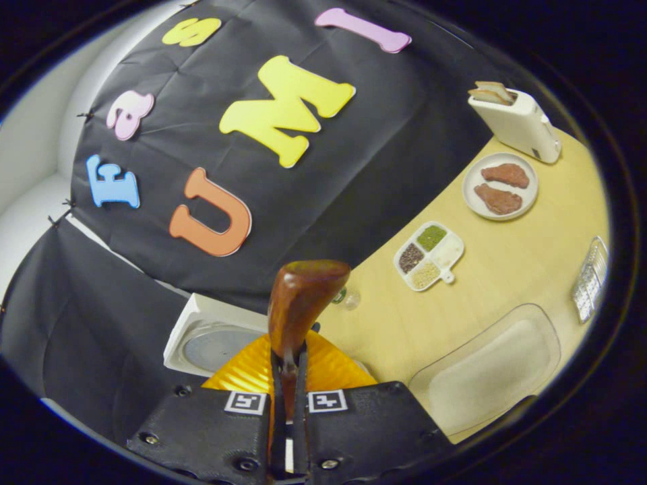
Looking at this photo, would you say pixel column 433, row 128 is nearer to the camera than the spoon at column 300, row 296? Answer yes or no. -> No
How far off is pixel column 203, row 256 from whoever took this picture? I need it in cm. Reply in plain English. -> Pixel column 203, row 256 lies at roughly 74.7 centimeters from the camera.
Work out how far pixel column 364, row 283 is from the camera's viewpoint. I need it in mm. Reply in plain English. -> Along the camera's viewing axis, pixel column 364, row 283 is 633 millimeters out.
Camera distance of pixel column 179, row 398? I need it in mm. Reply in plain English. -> Pixel column 179, row 398 appears at a camera distance of 46 millimeters.
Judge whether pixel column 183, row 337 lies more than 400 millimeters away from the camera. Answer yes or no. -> No
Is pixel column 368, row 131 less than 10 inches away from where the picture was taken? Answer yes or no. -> No
